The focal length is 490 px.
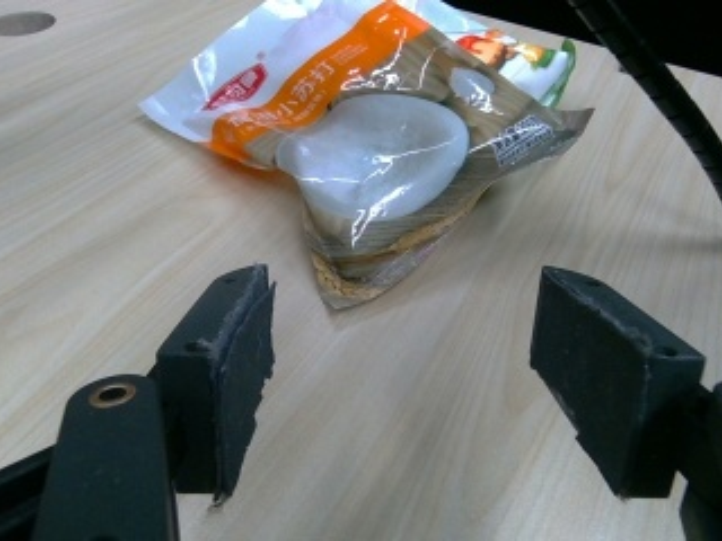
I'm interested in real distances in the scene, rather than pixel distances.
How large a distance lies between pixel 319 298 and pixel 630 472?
151 mm

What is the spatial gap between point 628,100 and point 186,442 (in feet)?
1.234

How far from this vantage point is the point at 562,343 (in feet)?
0.309

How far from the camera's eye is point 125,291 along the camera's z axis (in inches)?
8.27

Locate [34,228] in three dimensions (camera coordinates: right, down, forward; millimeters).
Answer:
(-156, -20, 233)

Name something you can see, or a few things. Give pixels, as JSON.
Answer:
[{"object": "clear-and-orange food bag", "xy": [380, 136]}]

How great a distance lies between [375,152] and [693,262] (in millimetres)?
164

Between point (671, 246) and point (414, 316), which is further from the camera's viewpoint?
point (671, 246)

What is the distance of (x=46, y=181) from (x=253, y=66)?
0.133 meters

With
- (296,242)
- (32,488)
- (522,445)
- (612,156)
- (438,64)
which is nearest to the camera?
(32,488)

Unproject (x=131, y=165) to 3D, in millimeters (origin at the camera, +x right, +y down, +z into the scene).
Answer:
(-126, -58, 268)

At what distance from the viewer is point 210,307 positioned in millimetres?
83

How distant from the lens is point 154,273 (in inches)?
8.57

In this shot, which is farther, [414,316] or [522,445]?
[414,316]

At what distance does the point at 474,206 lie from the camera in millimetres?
258

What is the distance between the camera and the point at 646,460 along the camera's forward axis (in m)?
0.074

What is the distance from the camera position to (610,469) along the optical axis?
7.9 cm

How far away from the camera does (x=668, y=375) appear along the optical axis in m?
0.070
